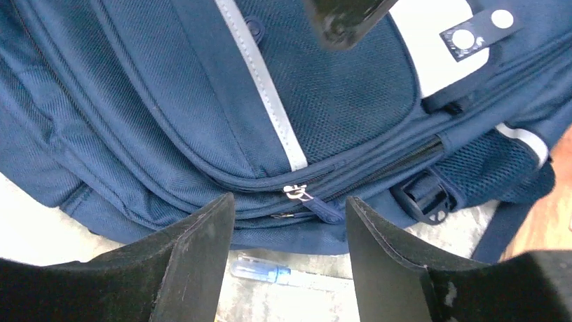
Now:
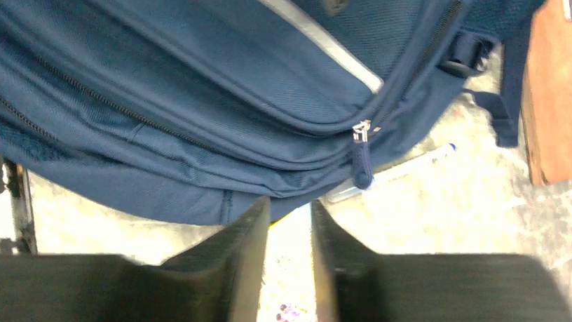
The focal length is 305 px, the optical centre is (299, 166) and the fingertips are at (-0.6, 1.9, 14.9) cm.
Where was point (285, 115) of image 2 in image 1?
[178, 137]
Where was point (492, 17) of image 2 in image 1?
[467, 175]
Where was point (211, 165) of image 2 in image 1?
[75, 141]
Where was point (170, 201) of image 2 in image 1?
[15, 155]
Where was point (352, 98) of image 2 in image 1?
[264, 160]
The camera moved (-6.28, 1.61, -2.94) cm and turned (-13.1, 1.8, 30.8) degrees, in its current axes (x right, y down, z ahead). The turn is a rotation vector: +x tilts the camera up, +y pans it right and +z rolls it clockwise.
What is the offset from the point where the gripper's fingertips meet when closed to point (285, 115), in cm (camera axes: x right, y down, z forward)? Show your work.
In image 1: (178, 137)
Lens distortion: small
Without the rotation = (178, 137) rotated by (13.1, -1.8, -30.8) degrees = (148, 139)
Disparity in x = 148 - 285 = -137 px
Pixels from centre = 148 - 299 = -151 px
Depth = (focal length × move right - pixels from centre × move ahead) / disparity = (305 × (-6.28) - (-151) × (-2.94)) / (-137) = (-1915.4 - 443.94) / (-137) = -2359.34 / (-137) = 17.2 cm
Right of the camera = (x - centre x) × depth / focal length = (285 - 299) × 17.2 / 305 = -0.8 cm
Down from the camera = (y - centre y) × depth / focal length = (115 - 166) × 17.2 / 305 = -2.9 cm
Offset = (right, down, depth) - fingertips = (-0.8, -2.9, 17.2) - (-0.6, 1.9, 14.9) = (-0.2, -4.8, 2.3) cm
Between the fingers? no
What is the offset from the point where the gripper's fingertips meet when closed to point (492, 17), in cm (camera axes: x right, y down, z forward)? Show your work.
In image 1: (467, 175)
Lens distortion: small
Without the rotation = (467, 175) rotated by (13.1, -1.8, -30.8) degrees = (425, 19)
Disparity in x = 425 - 492 = -67 px
Pixels from centre = 425 - 299 = 126 px
Depth = (focal length × move right - pixels from centre × move ahead) / disparity = (305 × (-6.28) - 126 × (-2.94)) / (-67) = (-1915.4 - (-370.44)) / (-67) = -1544.96 / (-67) = 23.1 cm
Right of the camera ≈ 14.8 cm
Down from the camera ≈ -11.4 cm
Offset = (right, down, depth) - fingertips = (14.8, -11.4, 23.1) - (-0.6, 1.9, 14.9) = (15.4, -13.3, 8.2) cm
Between the fingers? no
